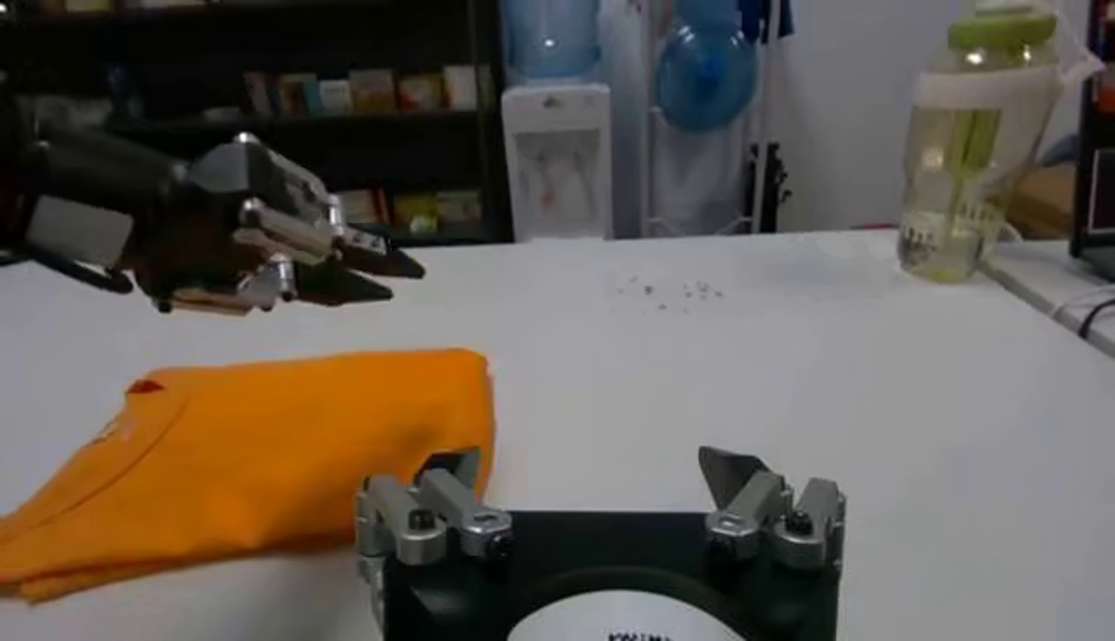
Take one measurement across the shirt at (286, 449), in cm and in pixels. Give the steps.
Actual size ≈ 29.5 cm
Edges: (29, 499), (494, 410)
Size in pixels = √((494 − 29)² + (499 − 410)²) = 473 px
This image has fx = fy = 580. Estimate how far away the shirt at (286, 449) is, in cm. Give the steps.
Distance = focal length × actual size / size in pixels = 580 × 29.5 / 473 = 36.2 cm
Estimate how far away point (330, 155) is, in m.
2.018
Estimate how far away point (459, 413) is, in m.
0.401
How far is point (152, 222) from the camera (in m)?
0.236
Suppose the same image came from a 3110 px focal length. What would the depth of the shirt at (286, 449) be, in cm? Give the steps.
Distance = focal length × actual size / size in pixels = 3110 × 29.5 / 473 = 194.0 cm
